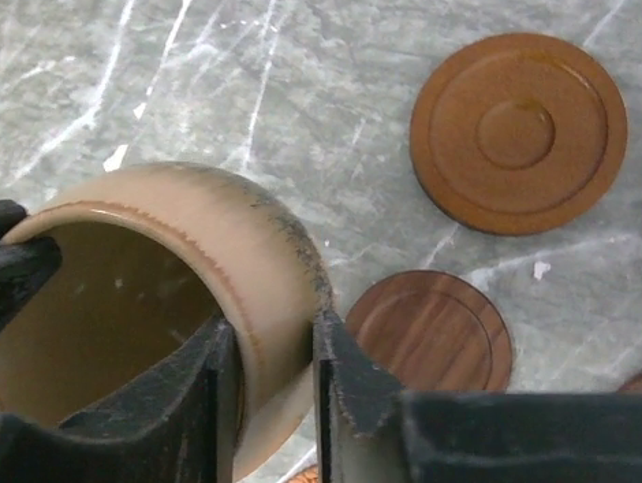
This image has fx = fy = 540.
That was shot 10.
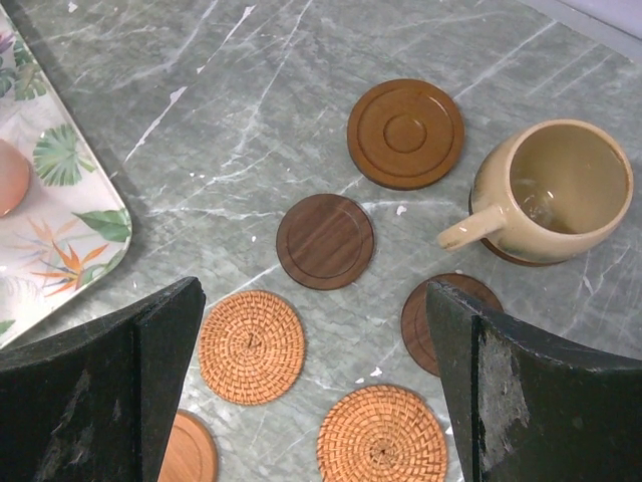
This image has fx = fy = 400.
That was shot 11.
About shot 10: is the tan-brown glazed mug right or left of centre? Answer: Left.
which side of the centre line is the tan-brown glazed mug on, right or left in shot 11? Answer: Right.
